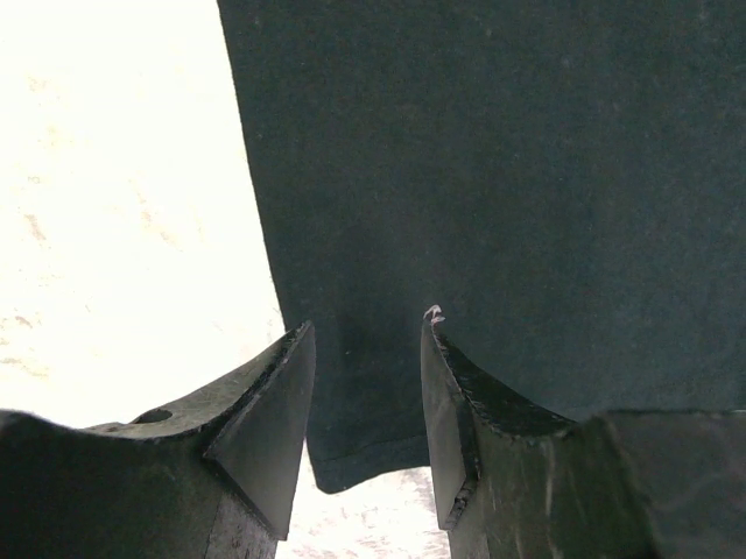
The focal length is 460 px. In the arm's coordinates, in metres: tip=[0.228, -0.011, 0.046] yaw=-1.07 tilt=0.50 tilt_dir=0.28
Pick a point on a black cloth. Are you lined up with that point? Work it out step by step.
Black cloth: at (525, 165)
Going straight down, the gripper lands at: (358, 288)
Offset right in the picture: about 0.062 m
Offset up in the picture: about 0.047 m
Picture right, in the arm's axes = (cos(yaw), sin(yaw)) = (cos(-1.07), sin(-1.07)) = (0.480, -0.877)
Picture up, in the arm's axes = (-sin(yaw), cos(yaw)) = (0.877, 0.480)
Move = offset right * picture right + offset up * picture up = 0.062 * (0.480, -0.877) + 0.047 * (0.877, 0.480) = (0.071, -0.032) m
New position = tip + move = (0.228, -0.011) + (0.071, -0.032) = (0.299, -0.043) m
Length of the move = sqrt(0.071^2 + (-0.032)^2) = 0.078 m
Lined up (within 0.02 m)? 0.078 >= 0.02, so no
